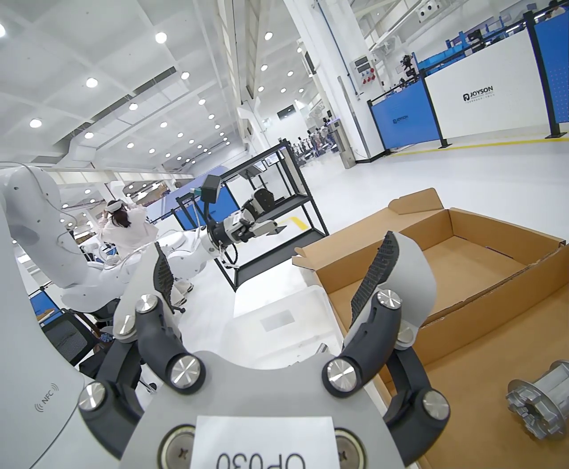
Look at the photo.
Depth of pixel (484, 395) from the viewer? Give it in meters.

The camera is separated from pixel (484, 395) by 0.21 meters.

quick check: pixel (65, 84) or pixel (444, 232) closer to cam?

Of the two, pixel (65, 84) and pixel (444, 232), the one nearest the camera is pixel (444, 232).

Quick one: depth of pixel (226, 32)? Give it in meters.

Pixel (226, 32) is at a depth of 3.52 meters.

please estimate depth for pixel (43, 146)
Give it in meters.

In camera coordinates, pixel (43, 146) has a depth of 4.10 meters.

